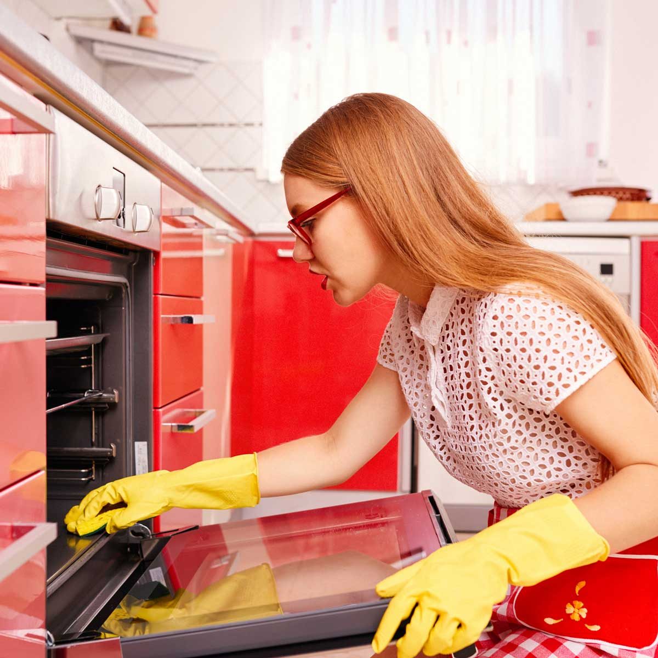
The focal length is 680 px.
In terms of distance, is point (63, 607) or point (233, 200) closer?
point (63, 607)

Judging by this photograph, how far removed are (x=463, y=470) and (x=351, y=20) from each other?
2344 millimetres

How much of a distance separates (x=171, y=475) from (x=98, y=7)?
78.6 inches

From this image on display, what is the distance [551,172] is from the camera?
284cm

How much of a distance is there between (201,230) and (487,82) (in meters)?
1.81

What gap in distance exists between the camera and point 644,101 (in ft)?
9.45

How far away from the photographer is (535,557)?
0.69 metres

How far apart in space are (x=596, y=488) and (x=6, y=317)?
642 mm

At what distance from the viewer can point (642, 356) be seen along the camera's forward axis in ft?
2.74

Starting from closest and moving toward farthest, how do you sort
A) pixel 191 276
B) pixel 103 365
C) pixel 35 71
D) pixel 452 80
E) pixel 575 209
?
pixel 35 71 < pixel 103 365 < pixel 191 276 < pixel 575 209 < pixel 452 80

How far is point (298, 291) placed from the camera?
218cm

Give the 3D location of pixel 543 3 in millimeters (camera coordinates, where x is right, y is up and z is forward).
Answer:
(879, 1338, 2801)

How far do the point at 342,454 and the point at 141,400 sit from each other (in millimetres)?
367

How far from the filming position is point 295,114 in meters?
2.88

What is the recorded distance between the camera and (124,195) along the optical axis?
0.98m

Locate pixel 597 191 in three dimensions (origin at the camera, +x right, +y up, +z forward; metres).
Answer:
(0.89, 0.46, 2.26)

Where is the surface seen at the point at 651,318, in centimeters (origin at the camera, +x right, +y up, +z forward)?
(101, 3, 214)

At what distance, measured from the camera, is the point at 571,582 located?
0.88 metres

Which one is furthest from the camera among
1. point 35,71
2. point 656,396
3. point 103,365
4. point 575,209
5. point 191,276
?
point 575,209

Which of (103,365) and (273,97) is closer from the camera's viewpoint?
(103,365)

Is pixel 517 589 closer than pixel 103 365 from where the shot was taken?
Yes

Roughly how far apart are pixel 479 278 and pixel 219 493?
495 millimetres

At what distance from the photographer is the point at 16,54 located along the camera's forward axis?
2.13ft
